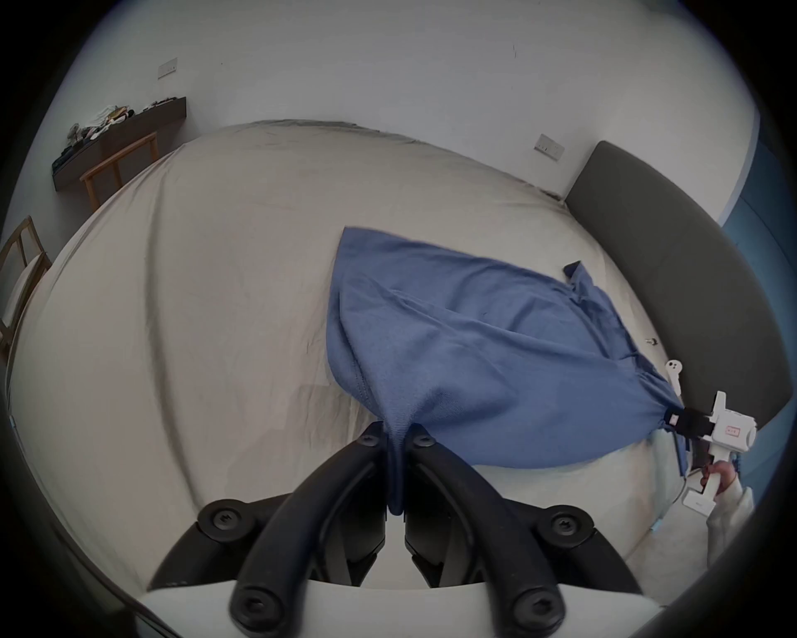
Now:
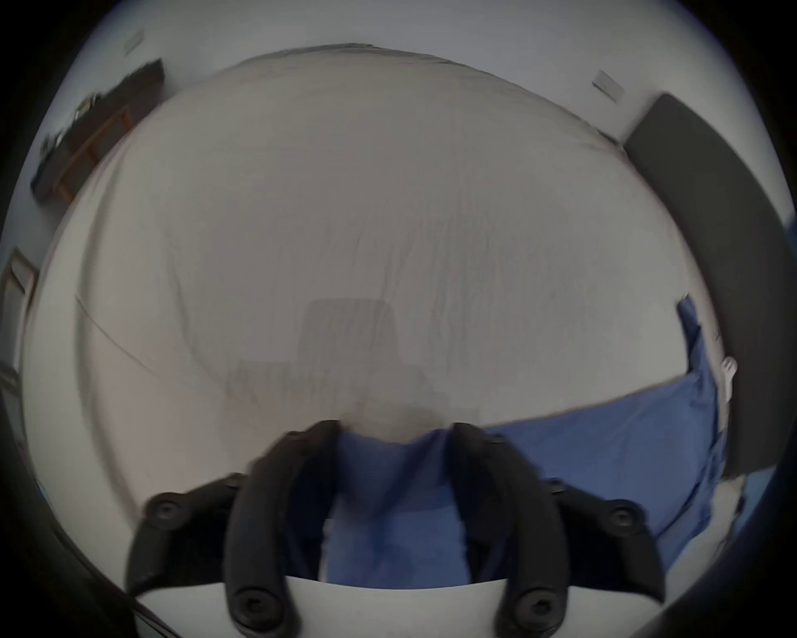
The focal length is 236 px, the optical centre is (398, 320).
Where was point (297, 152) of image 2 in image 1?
[303, 210]
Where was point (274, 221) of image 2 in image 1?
[291, 243]
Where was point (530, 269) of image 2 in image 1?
[420, 273]
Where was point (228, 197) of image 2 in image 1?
[264, 227]
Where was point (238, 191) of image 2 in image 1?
[269, 226]
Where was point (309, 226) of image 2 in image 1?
[309, 248]
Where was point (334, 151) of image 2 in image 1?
[323, 213]
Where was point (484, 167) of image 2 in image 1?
[407, 225]
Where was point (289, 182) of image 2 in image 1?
[298, 226]
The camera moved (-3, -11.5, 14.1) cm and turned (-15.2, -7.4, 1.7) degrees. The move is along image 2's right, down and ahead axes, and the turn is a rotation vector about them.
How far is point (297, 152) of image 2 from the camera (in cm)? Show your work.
Match in image 1: (303, 210)
Lens distortion: too large to triangulate
Estimated depth ≈ 18.1 cm
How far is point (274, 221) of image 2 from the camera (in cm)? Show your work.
Match in image 1: (291, 243)
Lens distortion: too large to triangulate
Estimated depth ≈ 14.8 cm
